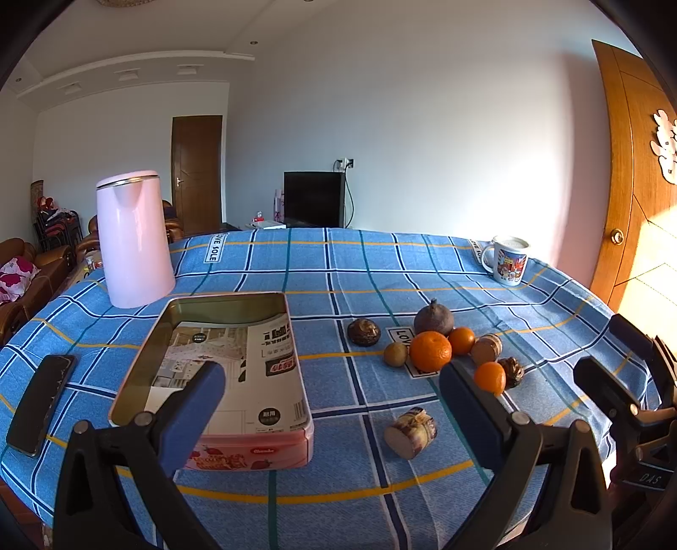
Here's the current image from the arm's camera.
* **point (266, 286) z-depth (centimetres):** 42.6
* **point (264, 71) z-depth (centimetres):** 230.5
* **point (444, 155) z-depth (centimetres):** 120.5
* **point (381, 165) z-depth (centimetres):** 155.7
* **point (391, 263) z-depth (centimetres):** 52.2
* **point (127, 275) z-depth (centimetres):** 31.8
